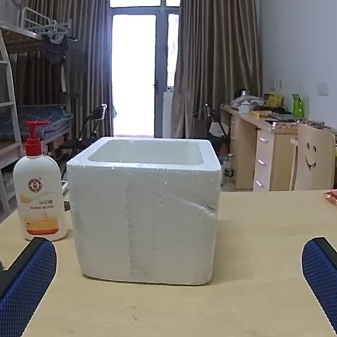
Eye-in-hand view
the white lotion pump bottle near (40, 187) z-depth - 40.1cm
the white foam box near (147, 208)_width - 17.0cm
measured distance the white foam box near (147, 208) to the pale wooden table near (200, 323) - 14.0cm
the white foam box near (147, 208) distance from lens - 31.7cm
